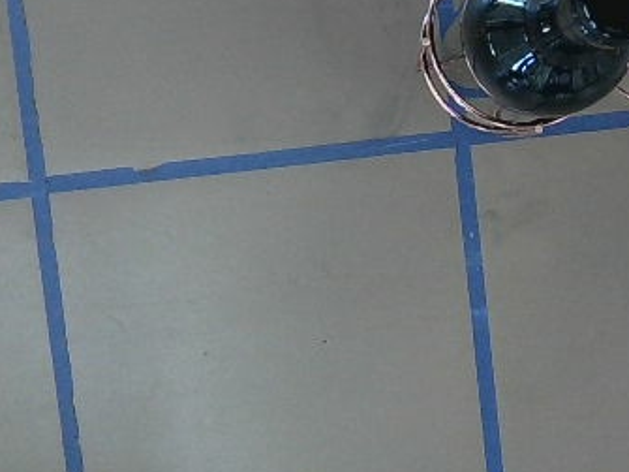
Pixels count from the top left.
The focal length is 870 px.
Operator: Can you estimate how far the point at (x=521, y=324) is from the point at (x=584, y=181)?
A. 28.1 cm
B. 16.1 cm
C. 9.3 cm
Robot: C
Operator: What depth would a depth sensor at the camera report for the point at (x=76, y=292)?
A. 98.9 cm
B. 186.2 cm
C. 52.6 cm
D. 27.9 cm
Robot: C
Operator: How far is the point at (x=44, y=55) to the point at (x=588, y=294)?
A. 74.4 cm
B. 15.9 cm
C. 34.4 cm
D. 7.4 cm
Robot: C
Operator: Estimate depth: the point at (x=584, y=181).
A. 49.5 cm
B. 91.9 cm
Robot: A
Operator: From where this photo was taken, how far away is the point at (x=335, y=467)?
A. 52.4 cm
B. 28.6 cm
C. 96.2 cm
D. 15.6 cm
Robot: A
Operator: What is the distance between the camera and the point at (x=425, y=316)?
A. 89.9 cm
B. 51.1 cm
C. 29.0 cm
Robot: B
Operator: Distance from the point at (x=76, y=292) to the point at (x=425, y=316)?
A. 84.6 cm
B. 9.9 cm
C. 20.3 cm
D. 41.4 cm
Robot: C
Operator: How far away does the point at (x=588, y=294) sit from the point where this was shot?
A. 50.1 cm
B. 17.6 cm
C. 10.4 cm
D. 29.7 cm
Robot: A
